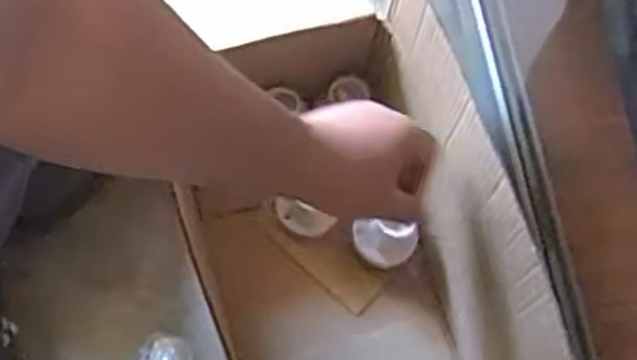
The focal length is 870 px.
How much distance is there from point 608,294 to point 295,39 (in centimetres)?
30.9

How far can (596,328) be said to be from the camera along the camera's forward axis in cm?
64.4

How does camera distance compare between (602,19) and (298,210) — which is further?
(298,210)

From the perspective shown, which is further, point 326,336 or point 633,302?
point 326,336

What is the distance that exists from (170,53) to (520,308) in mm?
306

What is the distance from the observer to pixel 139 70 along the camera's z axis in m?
0.396

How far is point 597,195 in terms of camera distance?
68.0 centimetres

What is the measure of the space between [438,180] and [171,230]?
232mm

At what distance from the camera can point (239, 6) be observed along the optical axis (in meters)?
0.909

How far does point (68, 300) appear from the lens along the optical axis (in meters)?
0.734

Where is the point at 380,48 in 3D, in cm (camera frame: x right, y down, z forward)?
(5.0, -10.9, 73.8)

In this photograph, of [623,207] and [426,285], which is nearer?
[623,207]

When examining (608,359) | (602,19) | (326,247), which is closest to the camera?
(608,359)

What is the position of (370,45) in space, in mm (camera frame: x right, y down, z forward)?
(43, -112, 741)

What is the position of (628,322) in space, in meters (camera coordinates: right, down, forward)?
(0.216, 0.100, 0.637)

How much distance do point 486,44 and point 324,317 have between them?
0.866 ft

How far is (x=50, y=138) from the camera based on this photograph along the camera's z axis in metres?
0.392

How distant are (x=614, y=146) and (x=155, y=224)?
14.70 inches

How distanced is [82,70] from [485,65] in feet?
1.416

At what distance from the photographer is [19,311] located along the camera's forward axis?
72.4 cm

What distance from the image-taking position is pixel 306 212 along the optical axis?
2.543ft

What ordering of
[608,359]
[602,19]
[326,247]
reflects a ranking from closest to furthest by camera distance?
[608,359]
[602,19]
[326,247]

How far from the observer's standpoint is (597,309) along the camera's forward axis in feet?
2.135
